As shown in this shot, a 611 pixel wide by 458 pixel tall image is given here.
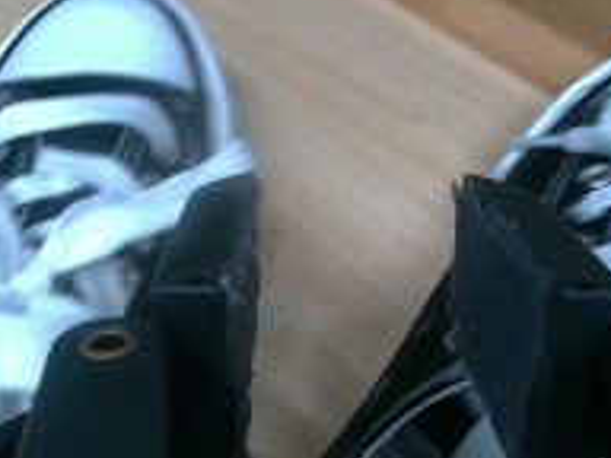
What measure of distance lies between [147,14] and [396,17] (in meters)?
0.11

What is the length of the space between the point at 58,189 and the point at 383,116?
0.12 metres

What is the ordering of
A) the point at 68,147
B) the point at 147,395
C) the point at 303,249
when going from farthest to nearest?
the point at 303,249, the point at 68,147, the point at 147,395

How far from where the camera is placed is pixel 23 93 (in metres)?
0.19

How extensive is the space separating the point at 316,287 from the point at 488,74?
110 mm

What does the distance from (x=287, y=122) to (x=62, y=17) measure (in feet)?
0.27

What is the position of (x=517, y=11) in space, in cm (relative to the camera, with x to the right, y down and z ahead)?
(8.1, -8.4, 26.5)

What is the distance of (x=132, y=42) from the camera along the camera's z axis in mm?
201

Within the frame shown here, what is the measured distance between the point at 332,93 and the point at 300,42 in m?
0.03

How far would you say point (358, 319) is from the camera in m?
0.21

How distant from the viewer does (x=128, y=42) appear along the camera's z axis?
0.20m

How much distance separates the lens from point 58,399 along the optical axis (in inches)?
2.44

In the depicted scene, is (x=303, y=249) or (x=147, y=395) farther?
(x=303, y=249)

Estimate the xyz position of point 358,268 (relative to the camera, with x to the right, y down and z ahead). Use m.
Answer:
(0.017, 0.013, 0.223)

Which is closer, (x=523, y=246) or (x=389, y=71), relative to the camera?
(x=523, y=246)

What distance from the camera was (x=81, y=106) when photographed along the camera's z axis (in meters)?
0.19

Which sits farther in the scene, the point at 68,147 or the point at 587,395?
the point at 68,147

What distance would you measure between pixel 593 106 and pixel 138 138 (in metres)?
0.13

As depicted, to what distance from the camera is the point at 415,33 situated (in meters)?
0.27

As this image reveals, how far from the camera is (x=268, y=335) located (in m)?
0.21

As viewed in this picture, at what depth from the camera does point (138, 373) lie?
2.59 inches

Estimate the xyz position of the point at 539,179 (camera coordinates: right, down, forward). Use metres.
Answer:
(0.064, -0.014, 0.191)

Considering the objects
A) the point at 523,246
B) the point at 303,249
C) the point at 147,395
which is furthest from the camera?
the point at 303,249
